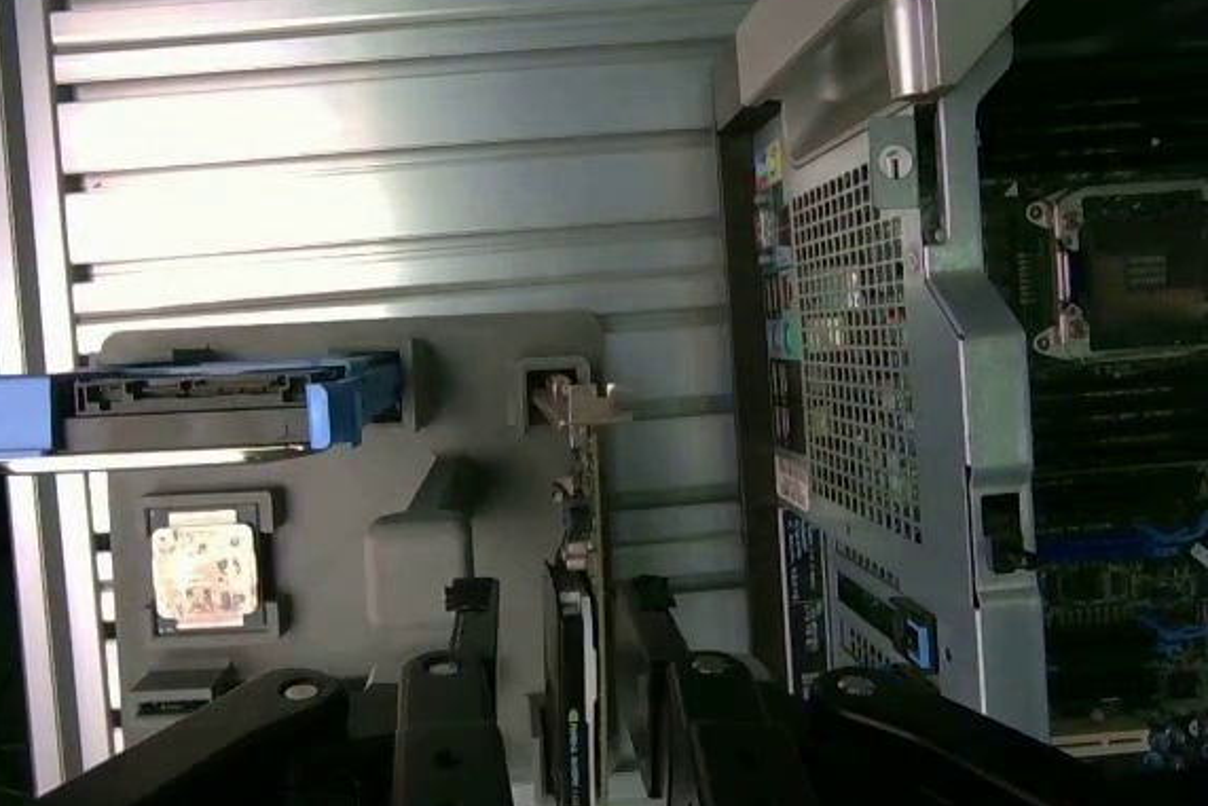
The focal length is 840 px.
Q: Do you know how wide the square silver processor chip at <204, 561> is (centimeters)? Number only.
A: 4.4
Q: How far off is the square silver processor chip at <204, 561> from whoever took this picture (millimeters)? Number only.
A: 347
